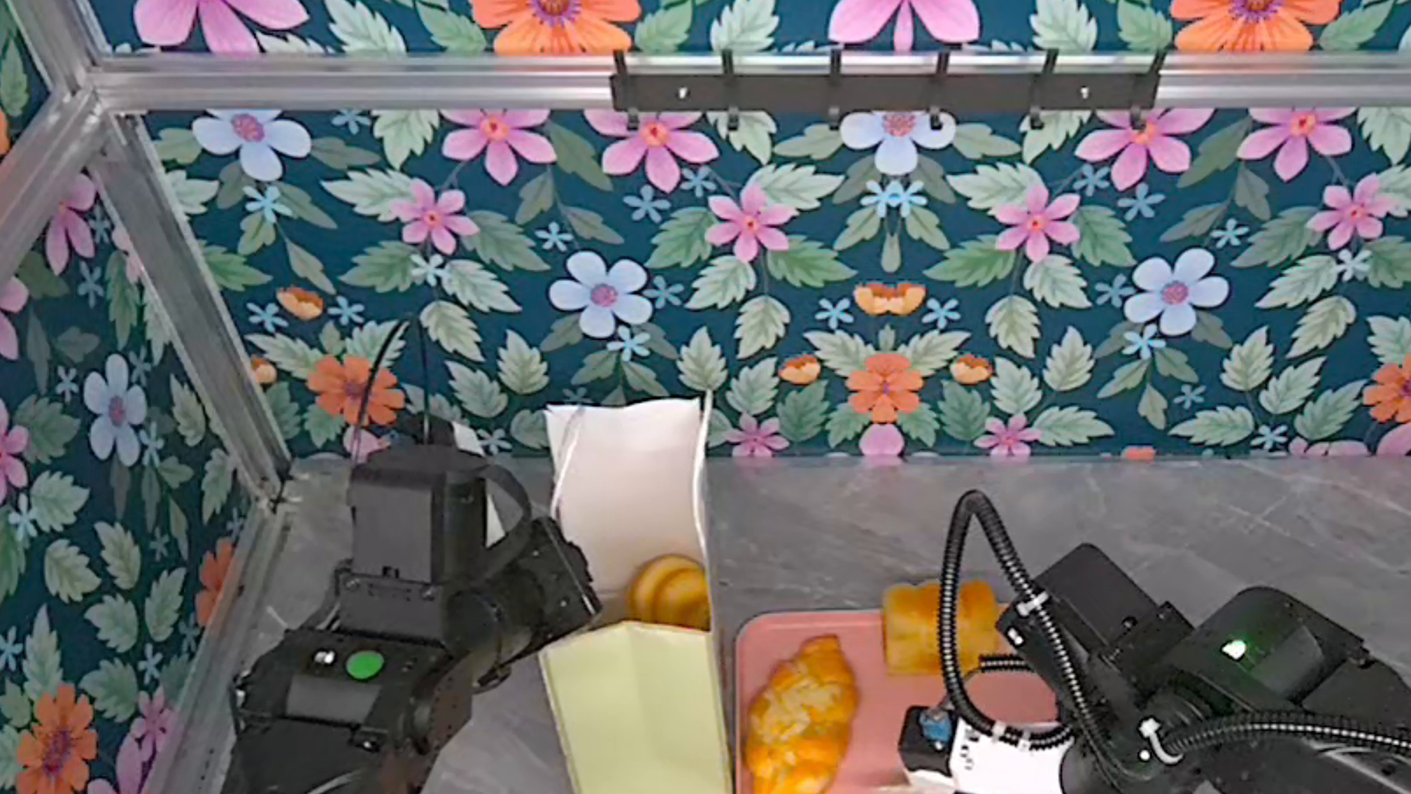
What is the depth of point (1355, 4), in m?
0.920
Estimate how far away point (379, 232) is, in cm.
106.8
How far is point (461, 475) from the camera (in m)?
0.608
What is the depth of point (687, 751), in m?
0.878
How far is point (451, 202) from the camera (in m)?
1.048
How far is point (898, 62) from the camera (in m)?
0.953
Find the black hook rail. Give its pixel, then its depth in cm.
(730, 90), 93.4 cm
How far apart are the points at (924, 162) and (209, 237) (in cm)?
60.0
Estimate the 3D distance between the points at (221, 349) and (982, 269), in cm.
67.9
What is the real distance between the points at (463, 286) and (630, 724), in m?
0.478
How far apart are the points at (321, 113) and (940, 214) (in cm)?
49.4
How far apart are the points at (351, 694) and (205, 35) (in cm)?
63.7
